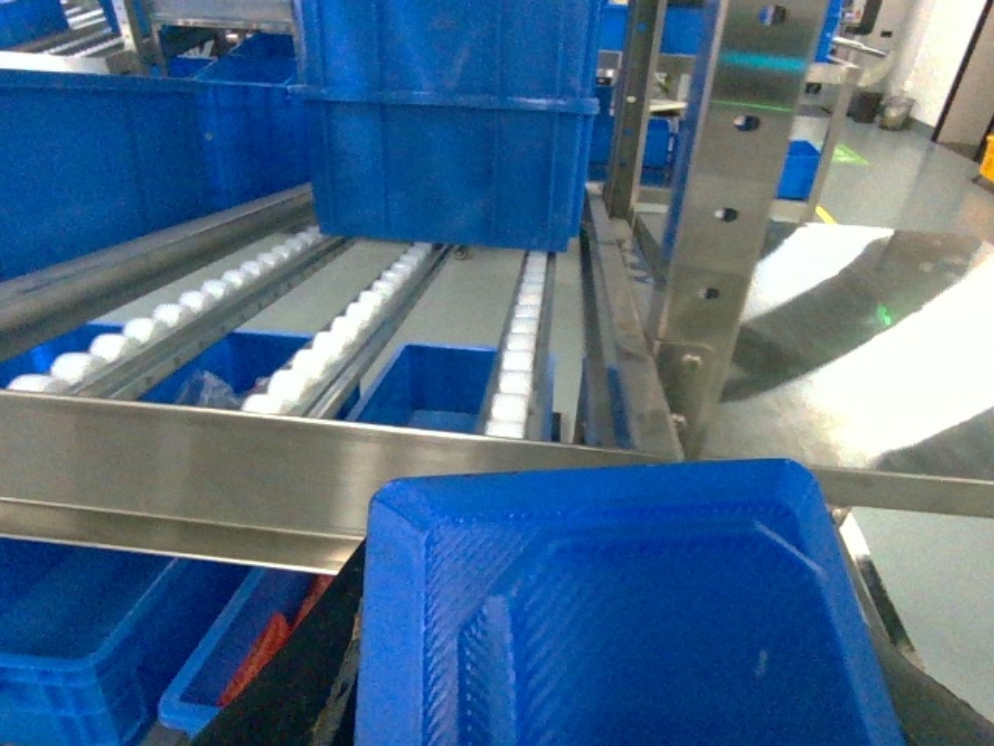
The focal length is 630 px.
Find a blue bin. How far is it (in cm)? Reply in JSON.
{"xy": [637, 605], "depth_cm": 6.1}
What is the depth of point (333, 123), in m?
0.719
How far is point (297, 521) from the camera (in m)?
0.328
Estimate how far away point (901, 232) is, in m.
0.973
